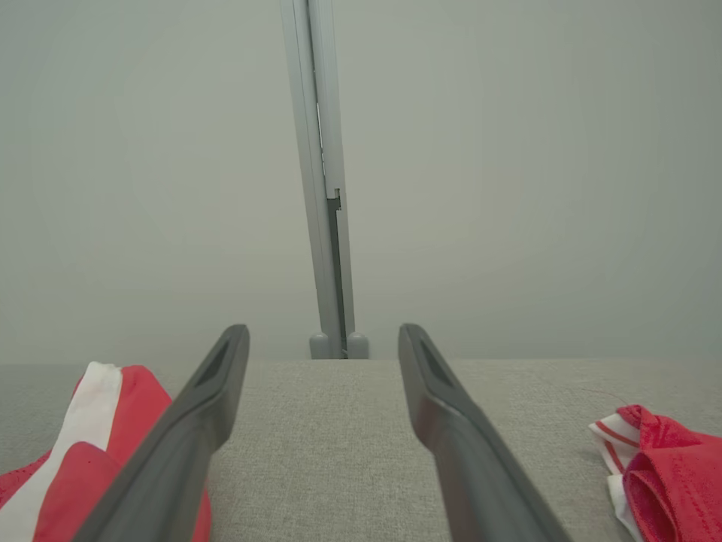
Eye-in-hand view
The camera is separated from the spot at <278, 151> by 0.604 metres.
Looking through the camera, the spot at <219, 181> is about 0.622 metres away.
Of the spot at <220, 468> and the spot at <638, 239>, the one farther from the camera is the spot at <638, 239>.
